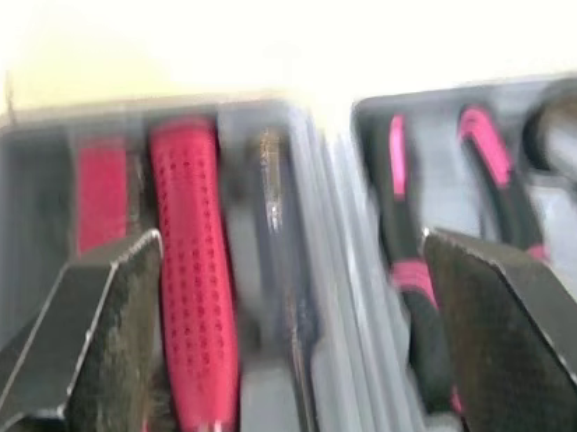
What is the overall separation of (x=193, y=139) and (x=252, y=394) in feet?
0.289

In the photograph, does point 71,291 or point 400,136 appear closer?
point 71,291

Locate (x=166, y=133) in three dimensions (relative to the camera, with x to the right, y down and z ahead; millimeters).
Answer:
(-43, -30, 191)

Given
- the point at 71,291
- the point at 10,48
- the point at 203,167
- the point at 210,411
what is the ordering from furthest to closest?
1. the point at 10,48
2. the point at 203,167
3. the point at 210,411
4. the point at 71,291

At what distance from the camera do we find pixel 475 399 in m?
0.084

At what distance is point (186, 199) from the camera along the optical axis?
18.3cm

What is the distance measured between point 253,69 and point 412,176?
8.1cm

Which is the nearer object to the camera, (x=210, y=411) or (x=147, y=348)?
(x=147, y=348)

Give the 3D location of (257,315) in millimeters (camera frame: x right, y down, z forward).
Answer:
(-10, 31, 175)

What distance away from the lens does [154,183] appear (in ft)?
0.620

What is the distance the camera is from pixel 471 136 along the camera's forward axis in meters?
0.200

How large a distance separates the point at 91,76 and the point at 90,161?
53 mm

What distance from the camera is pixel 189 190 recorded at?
0.606ft

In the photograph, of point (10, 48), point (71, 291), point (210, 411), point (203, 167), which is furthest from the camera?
point (10, 48)

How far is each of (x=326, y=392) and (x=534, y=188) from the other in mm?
100

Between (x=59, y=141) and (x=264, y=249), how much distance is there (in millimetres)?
83

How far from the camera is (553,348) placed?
0.211ft

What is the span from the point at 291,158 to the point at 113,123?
6.5 centimetres

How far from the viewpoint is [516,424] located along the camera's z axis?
7.1 centimetres

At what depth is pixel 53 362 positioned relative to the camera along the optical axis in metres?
0.058

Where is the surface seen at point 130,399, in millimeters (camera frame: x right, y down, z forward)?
(-22, 26, 76)

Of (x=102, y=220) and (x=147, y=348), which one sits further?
(x=102, y=220)

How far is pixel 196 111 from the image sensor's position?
0.193 metres
